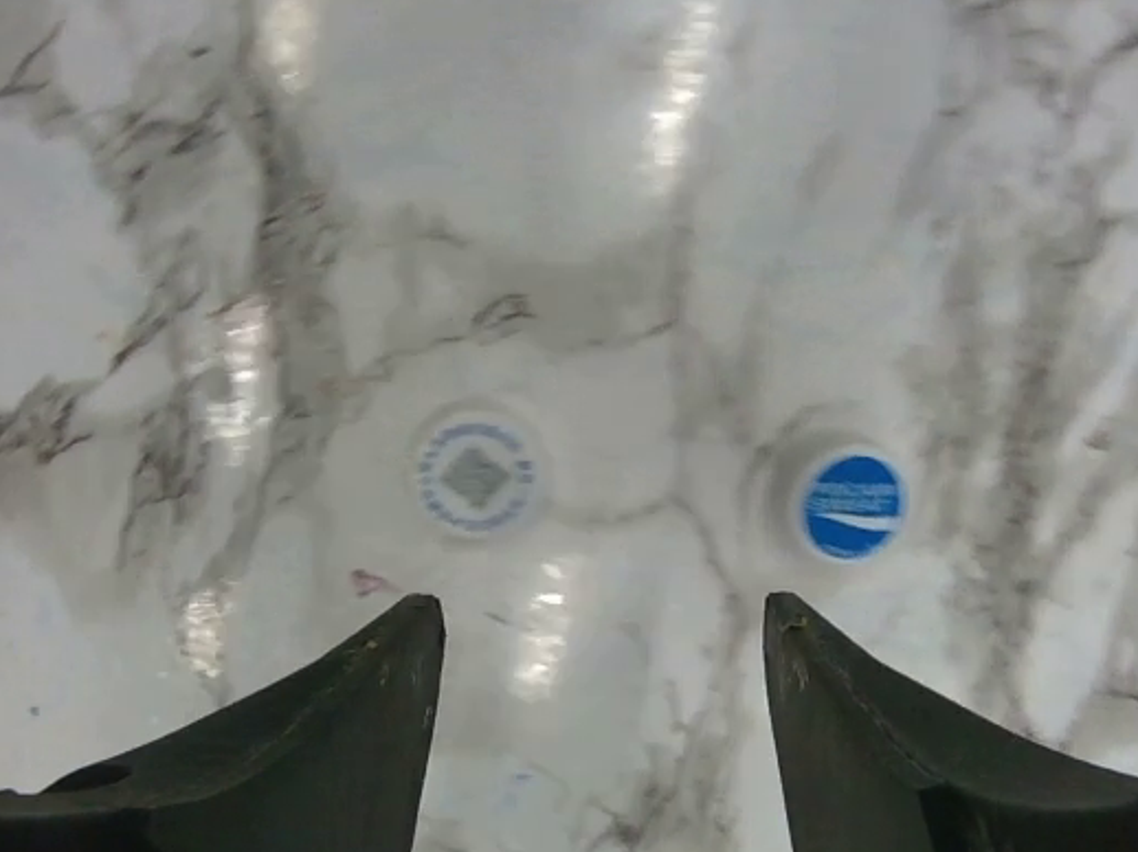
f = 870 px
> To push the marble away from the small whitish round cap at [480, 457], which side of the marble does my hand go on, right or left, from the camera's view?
right
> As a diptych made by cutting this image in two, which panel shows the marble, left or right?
left
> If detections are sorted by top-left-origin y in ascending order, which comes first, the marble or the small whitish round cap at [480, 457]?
the marble
